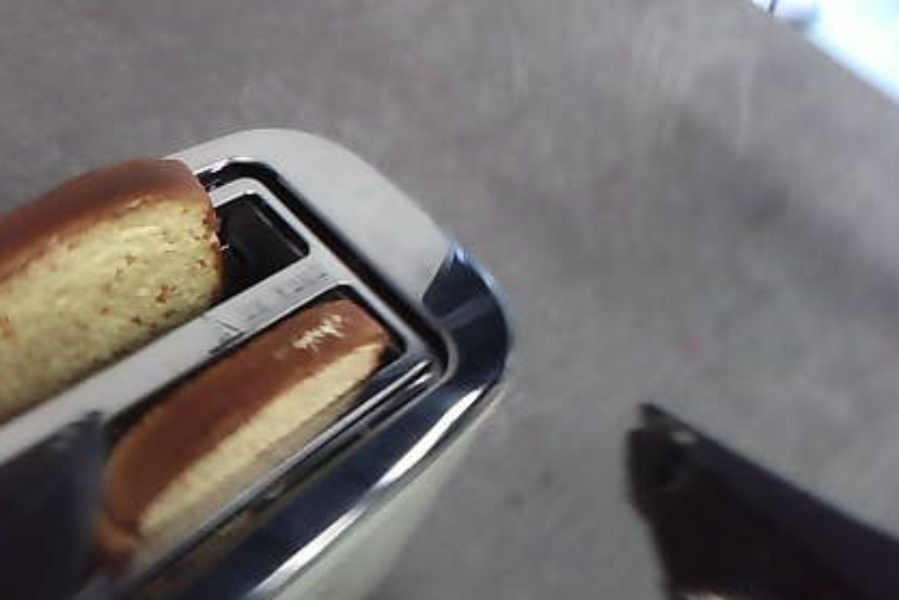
From the fingertips, the distance to the bread at pixel (x=93, y=268) comes to 198 mm.
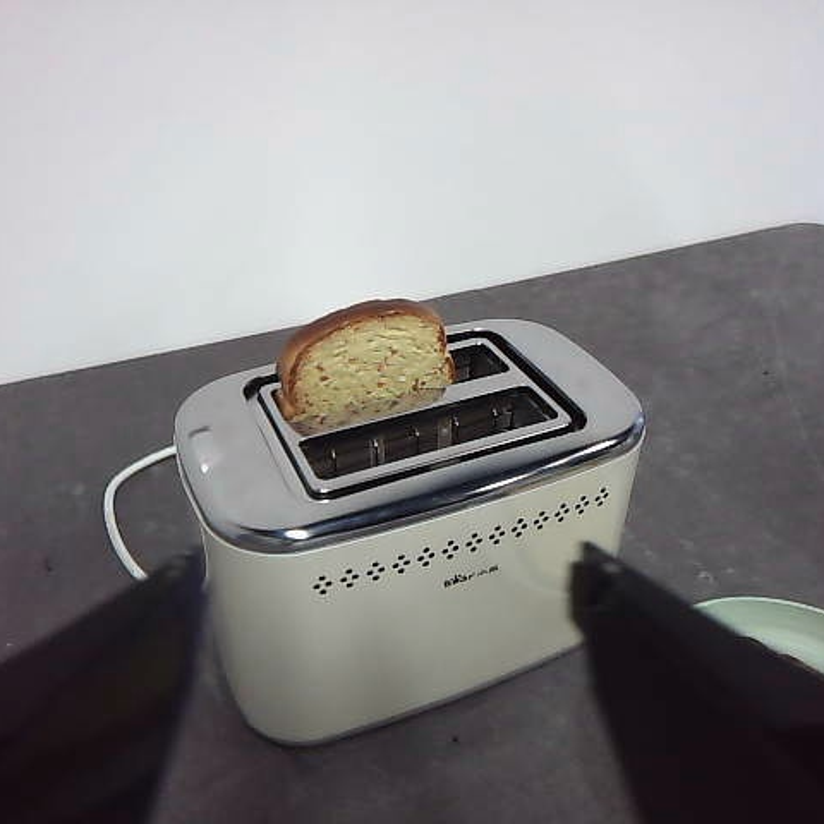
From the fingertips, the distance to the toaster at pixel (x=390, y=553) comes to 247 mm.
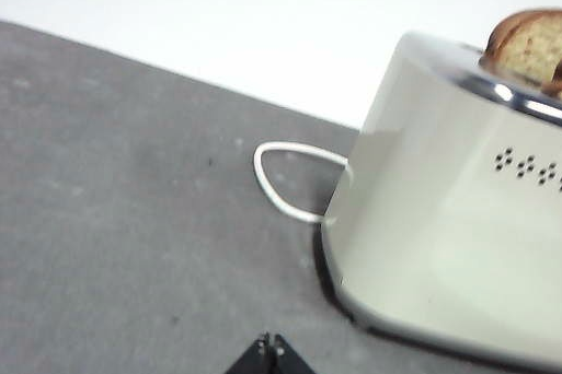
From the fingertips, the distance to the bread at pixel (x=530, y=39) comes to 322 mm.
